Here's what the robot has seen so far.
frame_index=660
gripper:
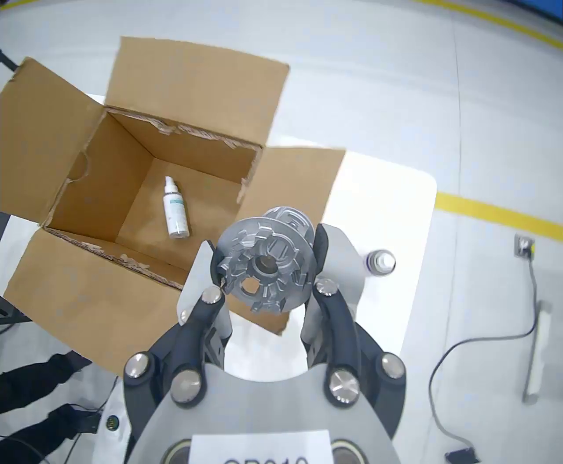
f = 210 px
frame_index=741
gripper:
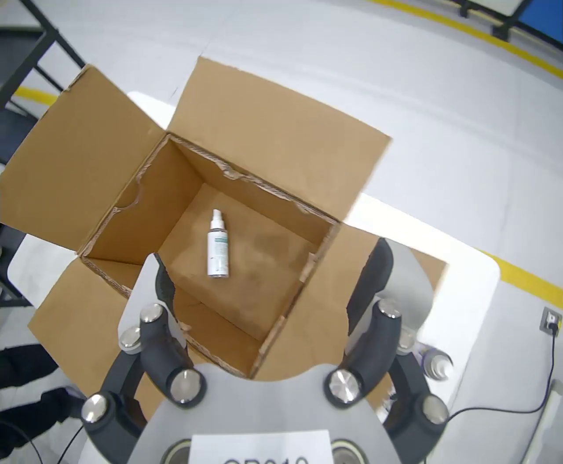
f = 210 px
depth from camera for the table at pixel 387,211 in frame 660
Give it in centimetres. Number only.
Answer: 44
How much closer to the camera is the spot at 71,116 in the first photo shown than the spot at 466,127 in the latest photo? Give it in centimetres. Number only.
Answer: 81
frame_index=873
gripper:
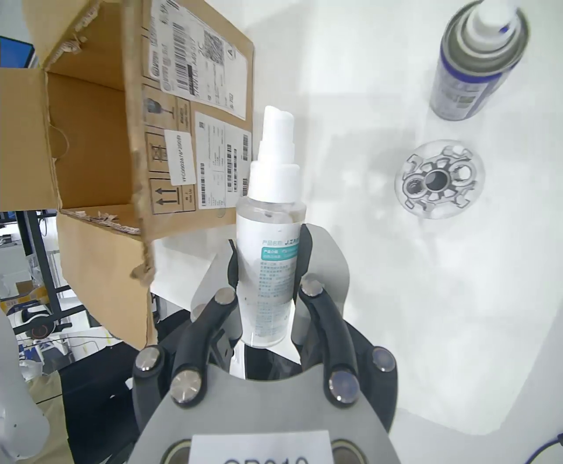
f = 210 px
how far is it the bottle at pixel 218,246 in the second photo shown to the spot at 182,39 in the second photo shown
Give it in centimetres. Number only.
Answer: 176
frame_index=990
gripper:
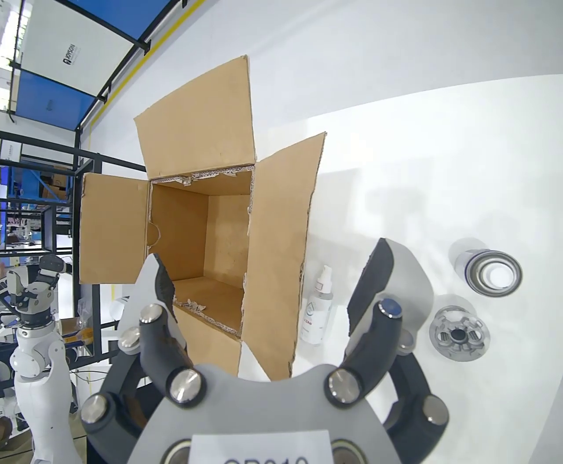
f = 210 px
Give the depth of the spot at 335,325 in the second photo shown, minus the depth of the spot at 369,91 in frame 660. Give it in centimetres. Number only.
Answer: -99
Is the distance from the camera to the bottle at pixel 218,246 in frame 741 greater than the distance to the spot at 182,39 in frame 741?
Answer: no
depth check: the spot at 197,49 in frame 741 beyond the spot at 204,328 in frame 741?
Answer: yes
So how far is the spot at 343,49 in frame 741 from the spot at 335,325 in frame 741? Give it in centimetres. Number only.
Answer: 171
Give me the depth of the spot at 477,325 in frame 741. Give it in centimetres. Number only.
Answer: 37
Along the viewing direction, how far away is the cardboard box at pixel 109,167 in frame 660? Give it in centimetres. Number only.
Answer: 40
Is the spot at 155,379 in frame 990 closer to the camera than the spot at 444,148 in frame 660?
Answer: yes
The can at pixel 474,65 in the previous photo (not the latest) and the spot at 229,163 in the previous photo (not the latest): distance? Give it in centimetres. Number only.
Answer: 23
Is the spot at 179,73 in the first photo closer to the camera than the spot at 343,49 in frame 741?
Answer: yes
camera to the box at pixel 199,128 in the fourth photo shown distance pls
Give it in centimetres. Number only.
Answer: 32
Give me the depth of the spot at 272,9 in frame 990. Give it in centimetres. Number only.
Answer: 128
